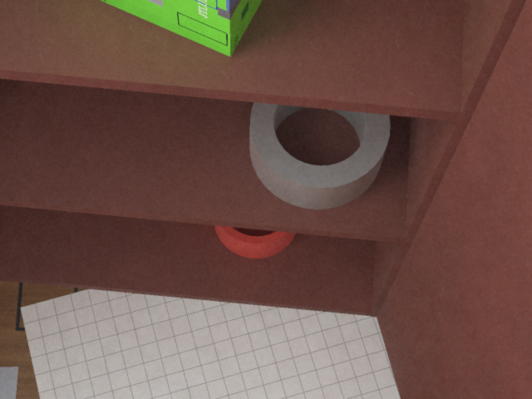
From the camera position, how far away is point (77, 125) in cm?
88.7

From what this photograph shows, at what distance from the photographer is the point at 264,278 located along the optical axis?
108.6cm

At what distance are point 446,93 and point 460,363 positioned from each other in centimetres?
24.6

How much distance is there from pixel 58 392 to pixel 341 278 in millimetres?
314

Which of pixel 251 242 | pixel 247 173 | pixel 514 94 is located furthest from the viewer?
pixel 251 242

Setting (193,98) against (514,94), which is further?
(193,98)

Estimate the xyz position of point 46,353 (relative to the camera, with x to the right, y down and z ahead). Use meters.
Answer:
(-0.227, 0.159, 1.064)

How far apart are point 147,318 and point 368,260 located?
241 mm

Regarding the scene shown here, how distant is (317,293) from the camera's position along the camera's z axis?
3.548 ft

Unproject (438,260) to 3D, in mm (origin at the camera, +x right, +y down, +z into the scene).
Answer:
(132, 47, 788)

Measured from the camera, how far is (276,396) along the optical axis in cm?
105.3

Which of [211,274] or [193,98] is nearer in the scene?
[193,98]

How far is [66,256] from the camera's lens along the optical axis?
3.577 ft

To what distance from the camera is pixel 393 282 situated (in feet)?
3.161

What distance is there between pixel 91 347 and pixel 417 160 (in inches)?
16.93

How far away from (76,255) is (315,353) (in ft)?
0.894

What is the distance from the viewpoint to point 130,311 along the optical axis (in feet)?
3.552

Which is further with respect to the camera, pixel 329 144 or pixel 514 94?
pixel 329 144

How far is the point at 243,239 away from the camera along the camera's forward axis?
1.051 meters

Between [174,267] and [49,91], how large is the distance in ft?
0.881

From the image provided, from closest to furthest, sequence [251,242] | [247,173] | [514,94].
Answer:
[514,94]
[247,173]
[251,242]

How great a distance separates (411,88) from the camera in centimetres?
64.3

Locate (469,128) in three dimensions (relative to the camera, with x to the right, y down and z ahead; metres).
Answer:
(0.127, -0.045, 0.646)
